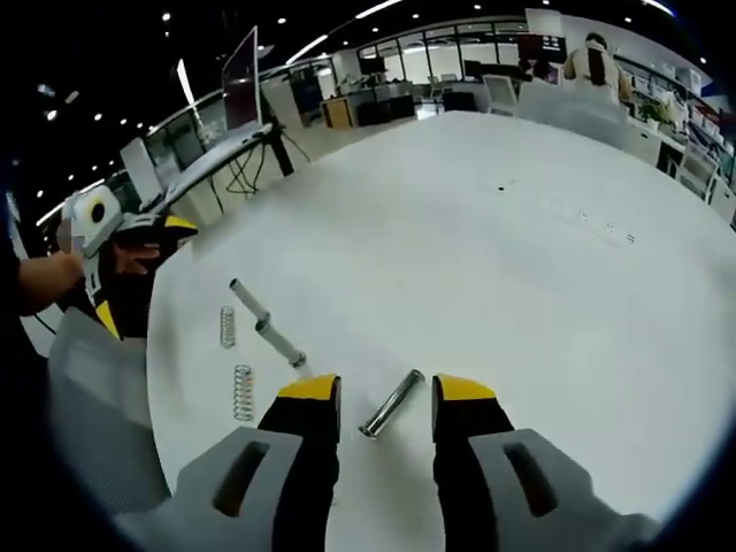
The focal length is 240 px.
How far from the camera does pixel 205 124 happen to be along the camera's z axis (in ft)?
11.285

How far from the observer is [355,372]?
0.179 meters

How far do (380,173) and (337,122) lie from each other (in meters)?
4.833

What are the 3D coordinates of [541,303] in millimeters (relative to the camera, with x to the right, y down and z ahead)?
(146, 29, 181)

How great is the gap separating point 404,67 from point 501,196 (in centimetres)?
594.2

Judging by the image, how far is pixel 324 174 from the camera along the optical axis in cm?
52.1

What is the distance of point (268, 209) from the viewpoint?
454 mm

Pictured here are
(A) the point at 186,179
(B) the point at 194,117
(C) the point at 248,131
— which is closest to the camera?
(A) the point at 186,179

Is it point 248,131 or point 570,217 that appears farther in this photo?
point 248,131

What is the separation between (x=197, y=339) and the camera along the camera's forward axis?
0.238 meters

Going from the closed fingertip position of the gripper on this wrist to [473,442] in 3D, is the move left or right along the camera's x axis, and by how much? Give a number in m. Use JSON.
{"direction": "right", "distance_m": 0.024}

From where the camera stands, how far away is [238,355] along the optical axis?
0.693ft

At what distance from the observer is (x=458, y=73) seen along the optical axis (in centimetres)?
371.3

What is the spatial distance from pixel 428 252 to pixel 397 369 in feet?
0.438

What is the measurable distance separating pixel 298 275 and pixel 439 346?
0.599ft

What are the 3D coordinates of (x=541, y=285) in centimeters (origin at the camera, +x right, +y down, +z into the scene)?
(15.4, 1.4, 19.3)

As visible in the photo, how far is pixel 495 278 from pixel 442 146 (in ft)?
1.392

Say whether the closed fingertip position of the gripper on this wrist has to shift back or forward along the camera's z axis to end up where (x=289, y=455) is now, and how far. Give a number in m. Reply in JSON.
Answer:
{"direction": "back", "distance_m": 0.075}

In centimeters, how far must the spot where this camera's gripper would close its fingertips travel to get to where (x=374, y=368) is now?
5.6

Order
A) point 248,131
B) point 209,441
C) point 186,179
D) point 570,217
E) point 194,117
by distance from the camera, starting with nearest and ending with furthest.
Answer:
point 209,441, point 570,217, point 186,179, point 248,131, point 194,117

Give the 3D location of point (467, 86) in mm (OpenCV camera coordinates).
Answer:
(1690, -3450, 3387)

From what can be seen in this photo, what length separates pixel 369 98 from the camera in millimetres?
3972

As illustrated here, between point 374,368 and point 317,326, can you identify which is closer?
point 374,368

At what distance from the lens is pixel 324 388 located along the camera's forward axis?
0.095 m

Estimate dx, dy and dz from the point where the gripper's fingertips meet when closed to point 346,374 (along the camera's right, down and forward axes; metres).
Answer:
(-0.028, 0.020, 0.054)

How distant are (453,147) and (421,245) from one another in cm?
36.2
